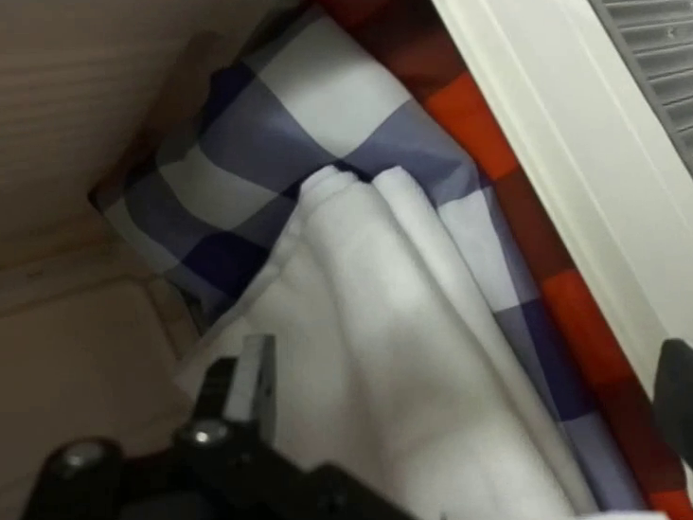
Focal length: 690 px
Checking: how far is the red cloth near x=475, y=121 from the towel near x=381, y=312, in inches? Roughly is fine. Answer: 3 in
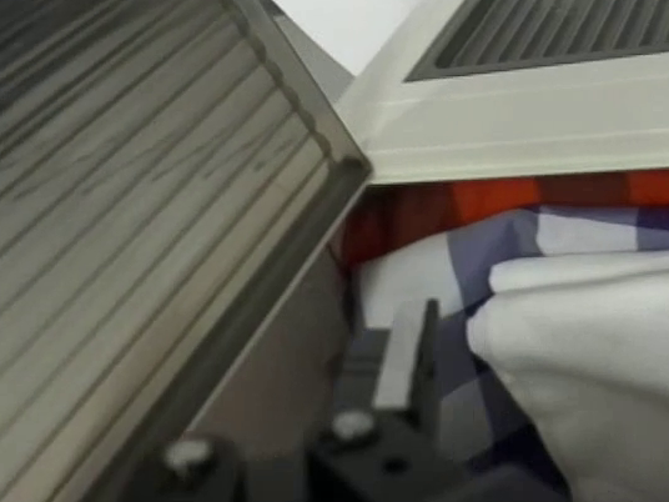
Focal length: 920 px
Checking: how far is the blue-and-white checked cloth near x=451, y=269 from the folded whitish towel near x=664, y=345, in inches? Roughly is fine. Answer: 4 in
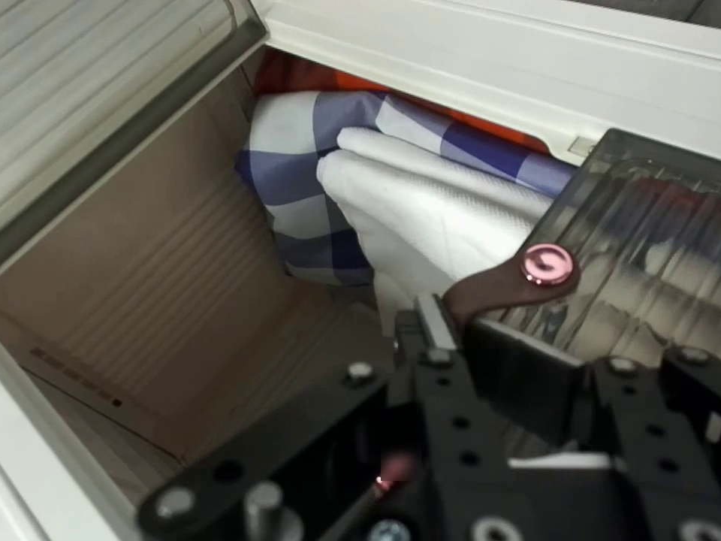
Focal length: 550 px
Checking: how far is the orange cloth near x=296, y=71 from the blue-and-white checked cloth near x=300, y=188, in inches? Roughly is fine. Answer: 3 in
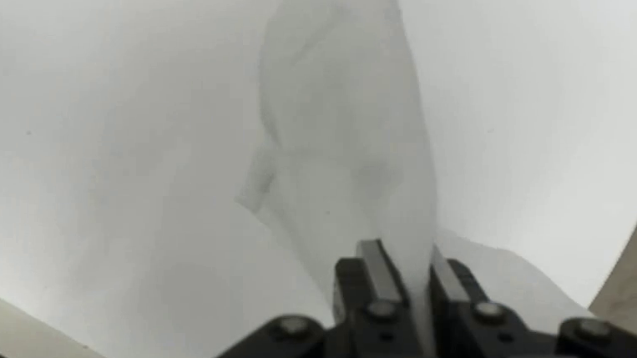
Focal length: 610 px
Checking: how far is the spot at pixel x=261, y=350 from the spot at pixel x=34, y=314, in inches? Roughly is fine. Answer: 15 in
